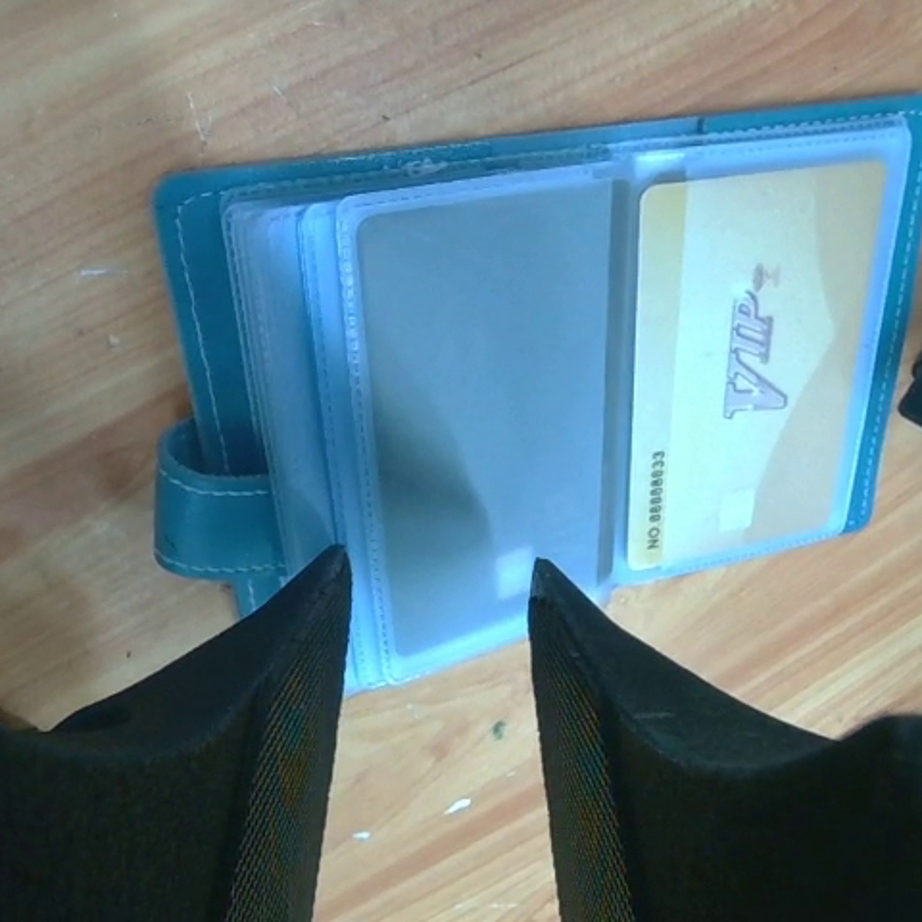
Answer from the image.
Q: If you stood in front of the camera looking at it, would the yellow card at (761, 239) be on your right?
A: No
Q: Should the gripper head left in the camera's view if it wants to get sideways closer to the yellow card at (761, 239)?
A: No
